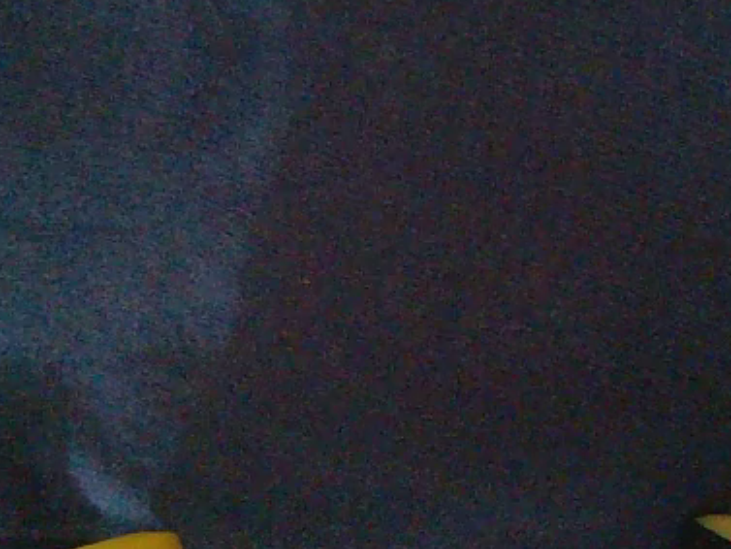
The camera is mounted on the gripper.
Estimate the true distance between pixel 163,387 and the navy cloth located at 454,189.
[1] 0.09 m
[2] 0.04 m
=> [2] 0.04 m
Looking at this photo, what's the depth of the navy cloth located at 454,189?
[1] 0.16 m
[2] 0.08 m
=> [2] 0.08 m
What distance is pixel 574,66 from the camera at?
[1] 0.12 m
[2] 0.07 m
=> [2] 0.07 m
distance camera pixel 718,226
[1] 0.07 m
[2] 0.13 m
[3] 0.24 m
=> [1] 0.07 m
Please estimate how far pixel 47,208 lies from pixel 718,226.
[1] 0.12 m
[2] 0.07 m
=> [2] 0.07 m
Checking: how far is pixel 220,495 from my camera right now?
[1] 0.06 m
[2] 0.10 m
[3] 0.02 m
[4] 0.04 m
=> [2] 0.10 m
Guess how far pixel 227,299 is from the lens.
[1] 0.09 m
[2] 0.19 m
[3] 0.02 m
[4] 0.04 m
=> [1] 0.09 m
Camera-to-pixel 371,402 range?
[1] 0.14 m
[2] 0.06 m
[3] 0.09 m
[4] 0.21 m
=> [3] 0.09 m
